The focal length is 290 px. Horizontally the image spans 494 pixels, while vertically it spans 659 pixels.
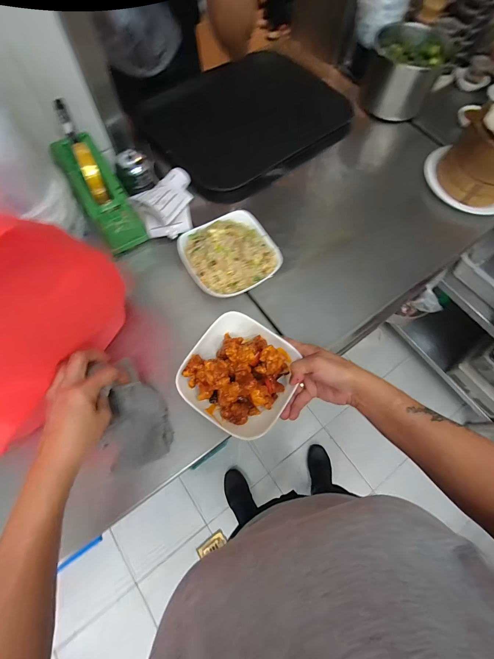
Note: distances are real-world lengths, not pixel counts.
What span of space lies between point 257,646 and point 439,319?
1.19 metres

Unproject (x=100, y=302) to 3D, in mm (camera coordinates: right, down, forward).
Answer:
(-194, -35, 387)

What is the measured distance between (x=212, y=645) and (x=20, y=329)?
1.000 feet

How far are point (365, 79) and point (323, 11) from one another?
0.19 meters

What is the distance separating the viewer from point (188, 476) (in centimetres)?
119.7

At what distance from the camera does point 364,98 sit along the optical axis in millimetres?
742

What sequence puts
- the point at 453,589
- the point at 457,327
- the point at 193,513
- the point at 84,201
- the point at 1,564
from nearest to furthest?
1. the point at 453,589
2. the point at 1,564
3. the point at 84,201
4. the point at 457,327
5. the point at 193,513

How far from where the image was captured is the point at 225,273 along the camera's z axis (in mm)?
481

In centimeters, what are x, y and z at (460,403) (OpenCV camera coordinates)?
(97.0, 33.6, 132.9)

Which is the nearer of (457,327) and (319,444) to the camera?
(457,327)

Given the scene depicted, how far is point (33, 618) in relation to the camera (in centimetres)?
26.1

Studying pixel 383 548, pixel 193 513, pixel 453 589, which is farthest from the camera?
pixel 193 513

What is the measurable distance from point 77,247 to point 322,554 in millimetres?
398

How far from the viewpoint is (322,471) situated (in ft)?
3.98

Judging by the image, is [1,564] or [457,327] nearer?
[1,564]

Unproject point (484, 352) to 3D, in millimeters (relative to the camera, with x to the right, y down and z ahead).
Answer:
(818, 80, 1009)

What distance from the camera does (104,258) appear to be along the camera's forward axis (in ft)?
1.28

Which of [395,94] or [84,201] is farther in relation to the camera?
[395,94]

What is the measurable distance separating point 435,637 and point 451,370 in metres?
1.27

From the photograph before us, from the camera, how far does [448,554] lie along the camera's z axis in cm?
19.8

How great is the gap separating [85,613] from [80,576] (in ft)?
0.40

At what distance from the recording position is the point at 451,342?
1.11 metres

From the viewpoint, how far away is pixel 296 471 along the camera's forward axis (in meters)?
1.22
